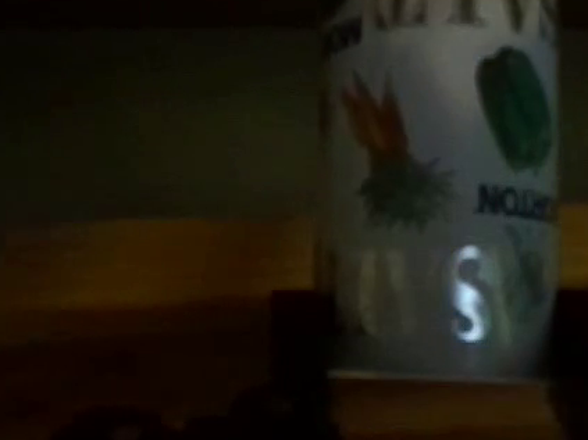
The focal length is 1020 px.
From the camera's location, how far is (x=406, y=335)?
152 millimetres

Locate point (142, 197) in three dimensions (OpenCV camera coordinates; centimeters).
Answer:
(-6.8, -1.0, 45.5)

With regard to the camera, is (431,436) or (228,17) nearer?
(431,436)

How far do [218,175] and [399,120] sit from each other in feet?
1.038

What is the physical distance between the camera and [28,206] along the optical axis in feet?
1.451

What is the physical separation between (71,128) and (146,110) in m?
0.035

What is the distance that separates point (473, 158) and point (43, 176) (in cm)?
32.5

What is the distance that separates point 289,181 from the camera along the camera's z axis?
0.473 metres

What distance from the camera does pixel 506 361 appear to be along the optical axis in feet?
0.503

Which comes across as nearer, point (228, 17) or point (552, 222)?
point (552, 222)

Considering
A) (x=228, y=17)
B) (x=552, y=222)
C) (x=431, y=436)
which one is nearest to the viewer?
(x=552, y=222)

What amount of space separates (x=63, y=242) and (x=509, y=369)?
0.129 m

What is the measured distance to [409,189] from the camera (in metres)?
0.152

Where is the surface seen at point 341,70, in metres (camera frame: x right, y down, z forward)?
(0.007, -0.023, 0.159)

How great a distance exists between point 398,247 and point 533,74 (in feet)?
0.109

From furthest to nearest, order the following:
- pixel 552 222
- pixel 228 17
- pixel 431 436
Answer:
pixel 228 17 → pixel 431 436 → pixel 552 222

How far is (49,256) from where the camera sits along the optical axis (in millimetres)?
243

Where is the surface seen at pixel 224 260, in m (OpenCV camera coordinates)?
(-0.017, 0.010, 0.252)

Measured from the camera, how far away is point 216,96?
469mm

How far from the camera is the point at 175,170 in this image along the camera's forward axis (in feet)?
1.510

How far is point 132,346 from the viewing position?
0.783ft
